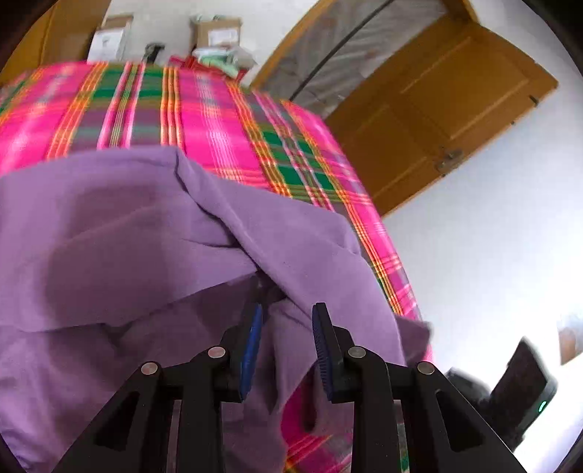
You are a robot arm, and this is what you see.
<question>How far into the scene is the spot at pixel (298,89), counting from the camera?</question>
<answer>58.0 in</answer>
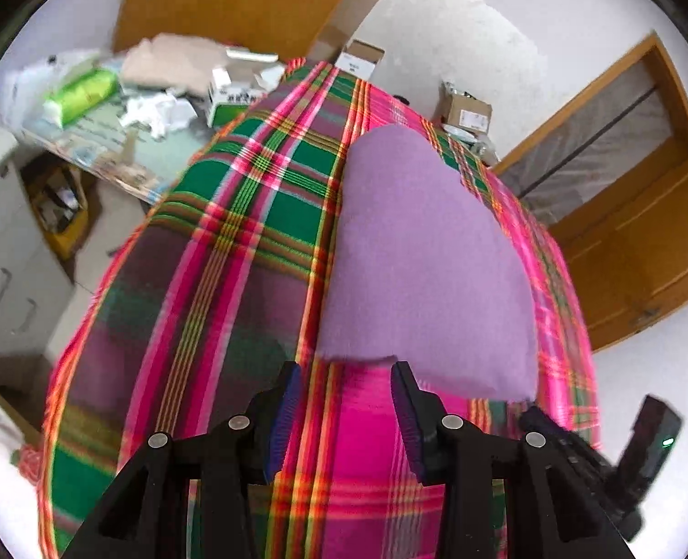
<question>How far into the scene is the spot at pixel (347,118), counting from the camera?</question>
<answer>12.3 in</answer>
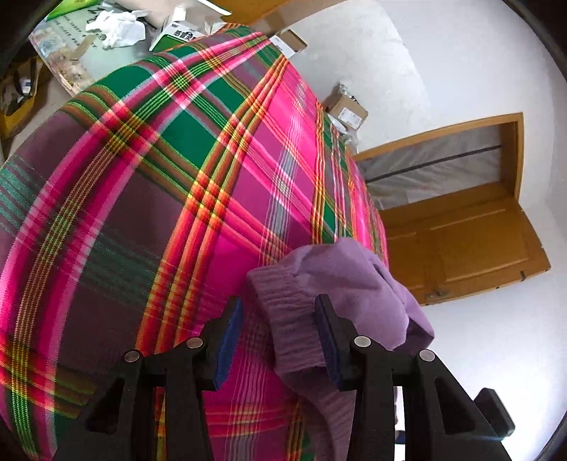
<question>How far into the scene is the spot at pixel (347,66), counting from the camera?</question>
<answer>35.1 in</answer>
